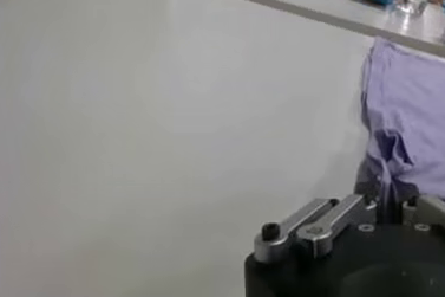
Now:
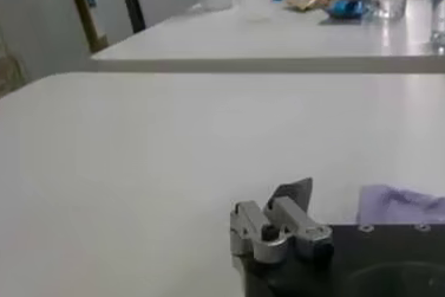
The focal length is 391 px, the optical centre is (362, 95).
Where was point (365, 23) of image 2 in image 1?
[389, 11]
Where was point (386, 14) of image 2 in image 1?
[407, 10]
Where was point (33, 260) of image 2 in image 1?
[158, 73]
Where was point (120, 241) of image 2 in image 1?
[216, 81]
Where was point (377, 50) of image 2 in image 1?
[398, 30]
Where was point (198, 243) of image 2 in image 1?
[271, 96]
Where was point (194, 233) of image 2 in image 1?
[267, 91]
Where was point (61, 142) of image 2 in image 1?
[156, 15]
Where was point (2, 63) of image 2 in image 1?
out of view
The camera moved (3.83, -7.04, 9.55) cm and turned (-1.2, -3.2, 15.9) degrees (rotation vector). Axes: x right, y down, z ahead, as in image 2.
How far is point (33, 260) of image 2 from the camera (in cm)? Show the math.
In image 1: (158, 73)
Lens distortion: small
With the camera's turn undone = (158, 73) rotated by (1.2, 3.2, -15.9) degrees = (185, 118)
Parallax in x = 185 − 33 = 152 px
Pixels from centre = 185 − 362 = -177 px
Depth = (focal length × move right − pixels from centre × move ahead) / parallax = (391 × 3.83 − (-177) × 9.55) / 152 = (1497.53 − (-1690.35)) / 152 = 3187.88 / 152 = 21.0 cm
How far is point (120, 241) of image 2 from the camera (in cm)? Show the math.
In image 1: (216, 81)
Lens distortion: small
With the camera's turn undone = (216, 81) rotated by (1.2, 3.2, -15.9) degrees = (241, 110)
Parallax in y = 110 − 241 = -131 px
Pixels from centre = 110 − 95 = 15 px
Depth = (focal length × move down − pixels from centre × move ahead) / parallax = (391 × (-7.04) − 15 × 9.55) / (-131) = (-2752.64 − 143.25) / (-131) = -2895.89 / (-131) = 22.1 cm
